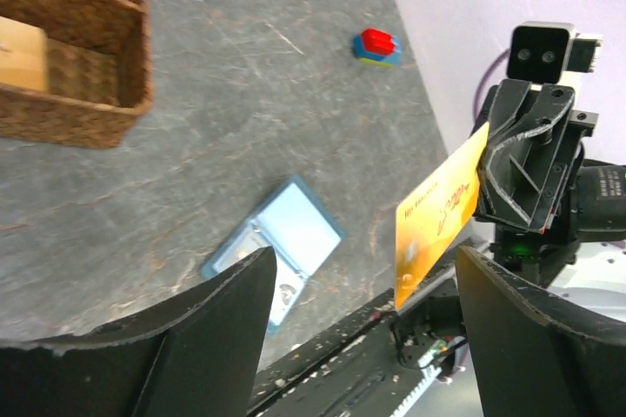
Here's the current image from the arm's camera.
The sideways correction needed to align the end effector with the card seen at 434,212 is 2.8 cm right.
The fingertips would draw even with the card seen at 434,212 after a forward move of 1.6 cm.
